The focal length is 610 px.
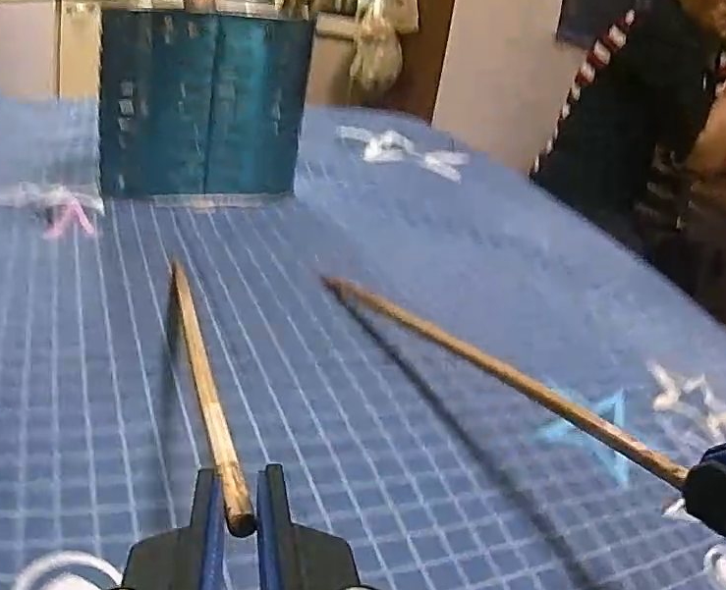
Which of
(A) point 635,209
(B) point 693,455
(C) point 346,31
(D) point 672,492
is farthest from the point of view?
(C) point 346,31

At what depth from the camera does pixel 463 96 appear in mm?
1499

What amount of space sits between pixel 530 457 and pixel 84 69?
9.597ft

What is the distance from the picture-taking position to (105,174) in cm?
39.2

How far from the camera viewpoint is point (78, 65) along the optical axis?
252.5cm

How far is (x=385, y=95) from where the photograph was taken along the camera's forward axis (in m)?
1.561

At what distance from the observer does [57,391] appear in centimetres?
21.9

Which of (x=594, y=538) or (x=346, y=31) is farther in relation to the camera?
(x=346, y=31)

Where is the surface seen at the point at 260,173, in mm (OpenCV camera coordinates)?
(-71, -88, 425)

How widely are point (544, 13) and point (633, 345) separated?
1.419m

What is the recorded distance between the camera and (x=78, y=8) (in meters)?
2.390

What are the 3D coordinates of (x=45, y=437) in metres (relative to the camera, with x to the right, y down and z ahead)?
(-0.116, 0.052, 0.196)

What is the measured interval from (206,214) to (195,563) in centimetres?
33.7

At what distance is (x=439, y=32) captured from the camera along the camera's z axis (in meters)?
1.400

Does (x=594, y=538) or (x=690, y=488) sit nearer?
(x=690, y=488)

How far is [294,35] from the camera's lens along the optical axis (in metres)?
0.384

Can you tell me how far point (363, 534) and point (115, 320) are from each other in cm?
15.7

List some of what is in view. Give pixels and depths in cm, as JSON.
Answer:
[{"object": "teal slotted utensil holder", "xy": [203, 109], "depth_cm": 38.2}]
